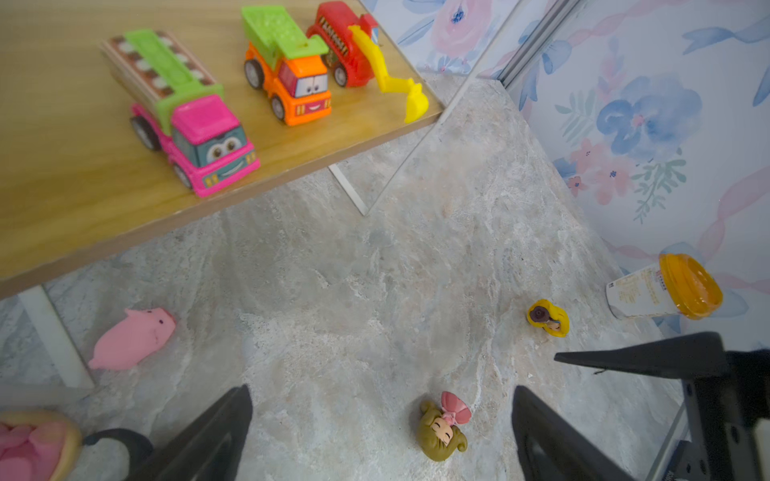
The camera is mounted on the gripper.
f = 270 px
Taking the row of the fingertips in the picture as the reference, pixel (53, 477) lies below it.
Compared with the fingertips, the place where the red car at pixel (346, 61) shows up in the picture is higher.
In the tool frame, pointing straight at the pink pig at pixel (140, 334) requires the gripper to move down.
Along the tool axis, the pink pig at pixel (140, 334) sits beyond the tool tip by 9 cm.
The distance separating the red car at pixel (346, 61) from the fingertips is 17 cm.
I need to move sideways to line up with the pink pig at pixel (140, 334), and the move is 17 cm left.
